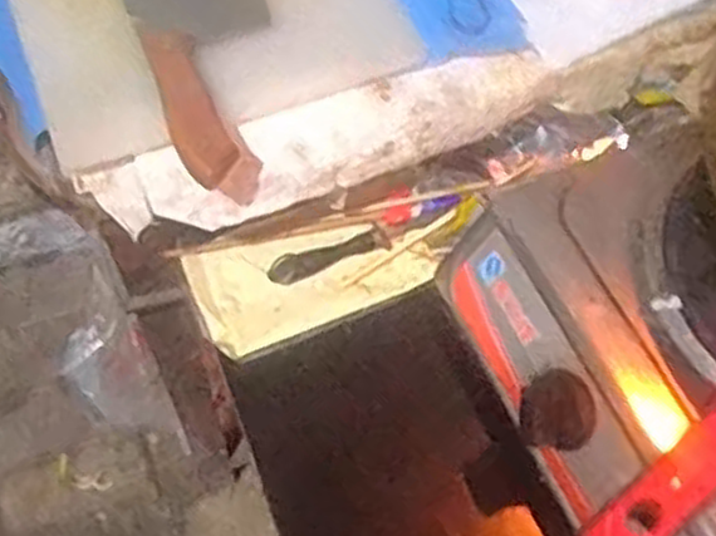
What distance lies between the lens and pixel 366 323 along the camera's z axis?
72.5 cm

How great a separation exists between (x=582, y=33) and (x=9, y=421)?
1.034 m

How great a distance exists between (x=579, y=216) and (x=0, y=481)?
1.002 meters

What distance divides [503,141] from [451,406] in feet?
0.743

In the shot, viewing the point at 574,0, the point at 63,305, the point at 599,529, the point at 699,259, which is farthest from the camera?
the point at 63,305

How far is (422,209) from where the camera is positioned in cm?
76.3

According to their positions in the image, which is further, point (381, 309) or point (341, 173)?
point (381, 309)

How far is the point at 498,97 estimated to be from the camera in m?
0.674

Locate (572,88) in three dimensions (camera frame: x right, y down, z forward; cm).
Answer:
(15.8, -13.3, 70.0)

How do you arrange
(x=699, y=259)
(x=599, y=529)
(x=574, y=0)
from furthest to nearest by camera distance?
(x=574, y=0) → (x=699, y=259) → (x=599, y=529)

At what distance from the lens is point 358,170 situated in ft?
2.195

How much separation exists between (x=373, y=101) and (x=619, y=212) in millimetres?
186

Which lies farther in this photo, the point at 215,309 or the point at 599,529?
the point at 215,309

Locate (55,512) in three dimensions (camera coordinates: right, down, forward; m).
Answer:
(-0.420, 0.341, 1.326)

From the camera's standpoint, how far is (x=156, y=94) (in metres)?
0.648

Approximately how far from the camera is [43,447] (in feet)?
4.444

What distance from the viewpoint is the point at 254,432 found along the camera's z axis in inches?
27.79

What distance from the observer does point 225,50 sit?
2.180 ft

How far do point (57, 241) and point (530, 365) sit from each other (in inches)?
41.98

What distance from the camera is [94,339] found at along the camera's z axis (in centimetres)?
114.3

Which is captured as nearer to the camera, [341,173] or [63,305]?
[341,173]

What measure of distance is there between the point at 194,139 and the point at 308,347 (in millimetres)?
197

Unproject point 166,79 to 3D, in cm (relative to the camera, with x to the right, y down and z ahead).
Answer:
(-12.9, -12.7, 64.0)
